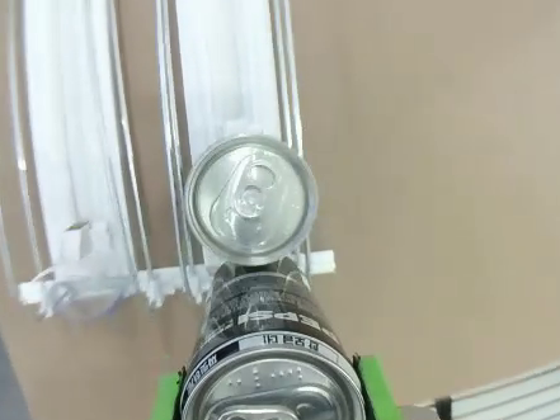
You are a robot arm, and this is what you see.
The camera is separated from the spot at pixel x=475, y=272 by 36.9 cm.
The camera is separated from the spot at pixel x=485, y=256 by 36.8 cm.
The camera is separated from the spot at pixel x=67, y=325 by 33.6 cm.
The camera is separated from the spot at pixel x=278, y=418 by 11.5 cm.
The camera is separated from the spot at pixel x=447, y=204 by 35.6 cm.
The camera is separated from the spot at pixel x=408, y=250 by 35.8 cm.
